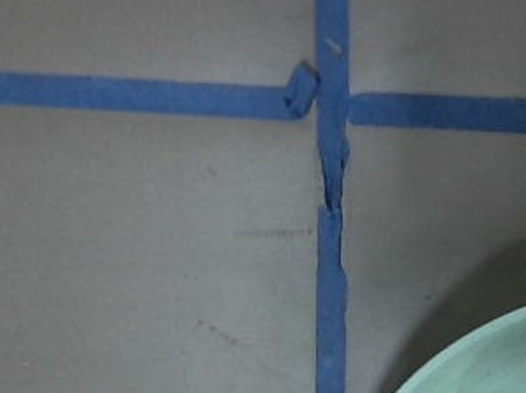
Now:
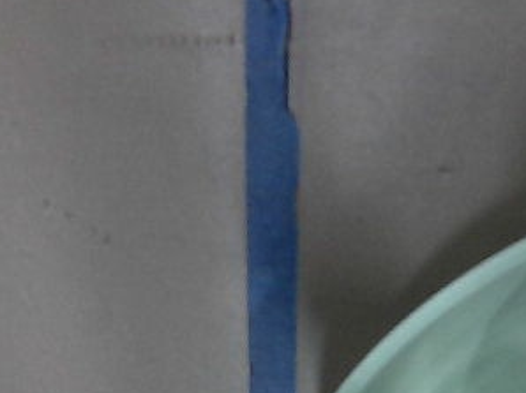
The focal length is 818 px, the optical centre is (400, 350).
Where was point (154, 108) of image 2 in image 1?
[265, 268]
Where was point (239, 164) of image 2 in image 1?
[312, 297]
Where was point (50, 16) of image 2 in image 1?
[210, 221]
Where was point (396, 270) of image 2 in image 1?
[403, 355]
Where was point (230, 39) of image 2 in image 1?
[309, 231]
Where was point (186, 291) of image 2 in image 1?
[279, 372]
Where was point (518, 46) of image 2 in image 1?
[466, 231]
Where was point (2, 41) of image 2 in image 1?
[182, 234]
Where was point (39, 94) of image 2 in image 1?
[201, 262]
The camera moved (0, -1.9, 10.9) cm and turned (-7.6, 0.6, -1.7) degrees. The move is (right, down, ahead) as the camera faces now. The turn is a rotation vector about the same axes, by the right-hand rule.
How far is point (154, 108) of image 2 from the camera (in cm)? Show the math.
Match in image 1: (265, 268)
Lens distortion: small
With the camera's turn undone = (265, 268) rotated by (7.6, -0.6, 1.7) degrees = (257, 152)
Parallax in x = 257 - 154 = 103 px
Pixels from centre = 257 - 400 = -143 px
Depth = (focal length × move right - pixels from centre × move ahead) / parallax = (818 × 0 - (-143) × 10.9) / 103 = (0 - (-1558.7)) / 103 = 1558.7 / 103 = 15.1 cm
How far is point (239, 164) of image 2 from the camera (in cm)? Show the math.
Match in image 1: (312, 297)
Lens distortion: small
With the camera's turn undone = (312, 297) rotated by (7.6, -0.6, 1.7) degrees = (305, 184)
Parallax in x = 305 - 239 = 66 px
Pixels from centre = 305 - 400 = -95 px
Depth = (focal length × move right - pixels from centre × move ahead) / parallax = (818 × 0 - (-95) × 10.9) / 66 = (0 - (-1035.5)) / 66 = 1035.5 / 66 = 15.7 cm
